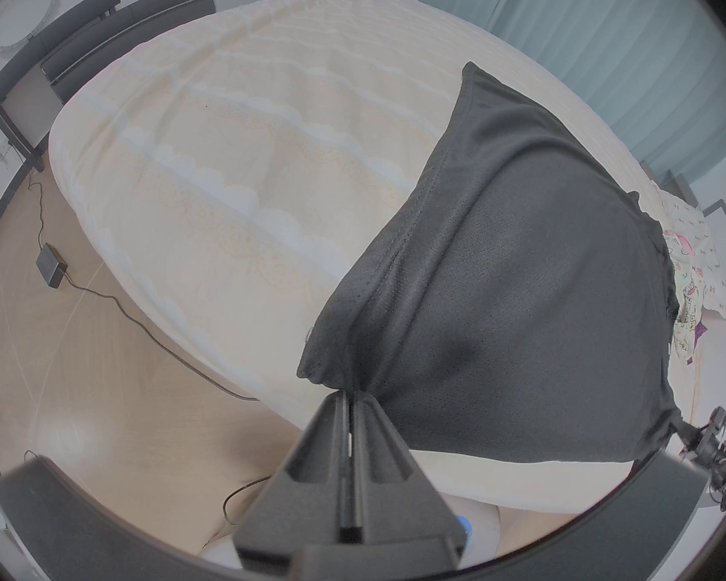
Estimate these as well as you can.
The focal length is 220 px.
Comparing the spot at (429, 268) with the spot at (469, 105), the nearer to the camera is the spot at (429, 268).
Of the two, the spot at (442, 362) and the spot at (372, 150), the one nearest the camera is the spot at (442, 362).
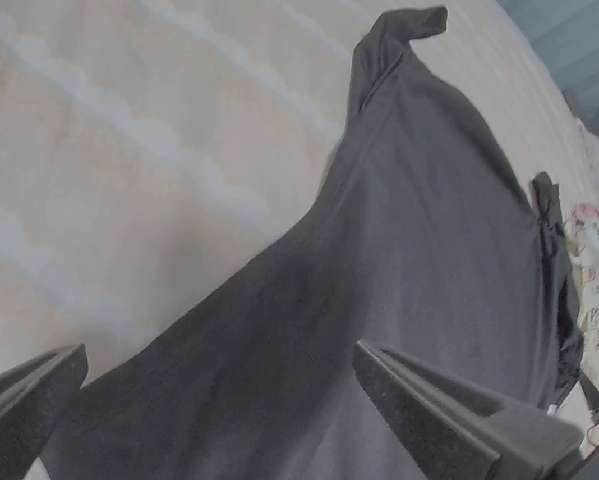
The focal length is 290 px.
Comparing the spot at (217, 3) with the spot at (38, 320), the nearer to the camera is the spot at (38, 320).
Of the two, the spot at (40, 302) and the spot at (259, 398), the one nearest the camera is the spot at (40, 302).
